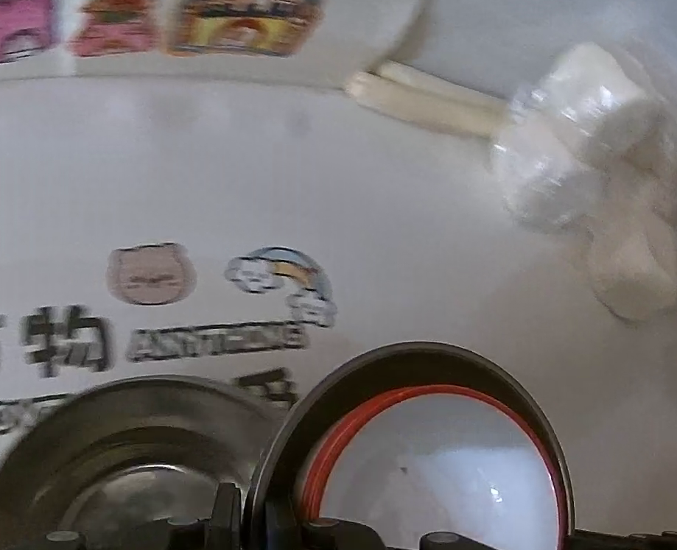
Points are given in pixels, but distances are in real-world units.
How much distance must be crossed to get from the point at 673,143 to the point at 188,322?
326mm

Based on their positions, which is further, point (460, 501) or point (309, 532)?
point (460, 501)

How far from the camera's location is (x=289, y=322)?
0.285 meters

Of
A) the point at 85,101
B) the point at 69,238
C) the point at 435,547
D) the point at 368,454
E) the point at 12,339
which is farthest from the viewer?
the point at 85,101

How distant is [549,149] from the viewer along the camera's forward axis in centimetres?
34.9

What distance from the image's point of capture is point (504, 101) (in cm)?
42.2

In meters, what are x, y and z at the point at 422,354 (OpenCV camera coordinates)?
(0.026, 0.024, 0.169)

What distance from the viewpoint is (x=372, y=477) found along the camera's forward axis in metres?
0.156

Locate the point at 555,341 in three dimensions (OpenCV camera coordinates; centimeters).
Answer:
(15.8, 4.3, 37.5)

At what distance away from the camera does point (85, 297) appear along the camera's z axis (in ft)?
0.791

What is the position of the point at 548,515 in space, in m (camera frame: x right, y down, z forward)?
(0.075, 0.079, 0.167)

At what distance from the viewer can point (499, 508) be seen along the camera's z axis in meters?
0.168

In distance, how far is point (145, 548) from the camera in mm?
84

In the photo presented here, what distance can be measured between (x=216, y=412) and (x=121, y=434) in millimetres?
40

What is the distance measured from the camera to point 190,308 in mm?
263

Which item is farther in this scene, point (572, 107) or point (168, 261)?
point (572, 107)

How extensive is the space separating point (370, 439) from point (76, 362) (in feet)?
0.483

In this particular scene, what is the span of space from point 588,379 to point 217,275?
0.921 ft

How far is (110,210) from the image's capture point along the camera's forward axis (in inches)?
10.41

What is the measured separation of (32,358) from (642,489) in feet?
1.418

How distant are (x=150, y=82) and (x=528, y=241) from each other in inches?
11.25

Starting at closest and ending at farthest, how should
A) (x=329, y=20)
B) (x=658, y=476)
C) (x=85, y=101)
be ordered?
(x=85, y=101)
(x=329, y=20)
(x=658, y=476)

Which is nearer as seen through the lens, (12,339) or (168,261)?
(12,339)
